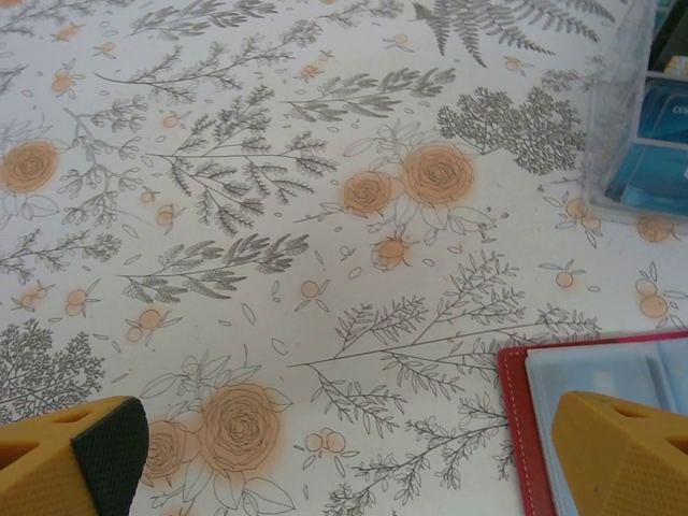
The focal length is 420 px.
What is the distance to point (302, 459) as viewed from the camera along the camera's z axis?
0.202m

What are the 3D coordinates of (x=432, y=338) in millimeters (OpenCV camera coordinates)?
(47, 41, 215)

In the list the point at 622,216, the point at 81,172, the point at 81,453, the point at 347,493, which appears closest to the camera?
the point at 81,453

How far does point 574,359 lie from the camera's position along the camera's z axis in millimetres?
202

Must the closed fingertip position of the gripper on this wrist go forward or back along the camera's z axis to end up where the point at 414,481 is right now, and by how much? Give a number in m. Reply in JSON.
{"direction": "forward", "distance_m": 0.101}

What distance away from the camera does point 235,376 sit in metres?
0.218

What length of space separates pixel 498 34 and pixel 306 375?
0.803 feet

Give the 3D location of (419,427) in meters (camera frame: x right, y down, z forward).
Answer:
(0.038, 0.081, 0.202)

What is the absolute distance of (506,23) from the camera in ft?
0.905

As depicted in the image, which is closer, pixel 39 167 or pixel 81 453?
pixel 81 453

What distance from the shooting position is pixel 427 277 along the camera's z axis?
8.87 inches

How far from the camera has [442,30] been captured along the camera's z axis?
279 millimetres

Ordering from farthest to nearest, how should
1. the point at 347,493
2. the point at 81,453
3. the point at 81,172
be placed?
the point at 81,172, the point at 347,493, the point at 81,453

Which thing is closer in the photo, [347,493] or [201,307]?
[347,493]

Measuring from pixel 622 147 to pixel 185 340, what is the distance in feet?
0.791

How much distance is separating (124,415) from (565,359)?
0.636ft

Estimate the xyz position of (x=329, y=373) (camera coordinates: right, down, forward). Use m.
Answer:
(-0.005, 0.058, 0.214)

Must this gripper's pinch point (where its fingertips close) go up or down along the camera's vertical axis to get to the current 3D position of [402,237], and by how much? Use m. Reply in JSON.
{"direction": "up", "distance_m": 0.047}

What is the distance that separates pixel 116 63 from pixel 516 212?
0.286 metres

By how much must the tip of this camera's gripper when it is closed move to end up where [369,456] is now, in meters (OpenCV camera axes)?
(0.012, 0.059, 0.106)

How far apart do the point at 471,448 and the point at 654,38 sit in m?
0.212

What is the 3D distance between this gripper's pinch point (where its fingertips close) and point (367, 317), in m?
0.128

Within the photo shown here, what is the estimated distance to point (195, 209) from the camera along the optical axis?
25.2 cm

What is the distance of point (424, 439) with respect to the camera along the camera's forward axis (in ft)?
0.655

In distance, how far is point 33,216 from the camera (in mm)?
262

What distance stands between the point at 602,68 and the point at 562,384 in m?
0.195

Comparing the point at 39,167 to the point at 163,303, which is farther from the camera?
the point at 39,167
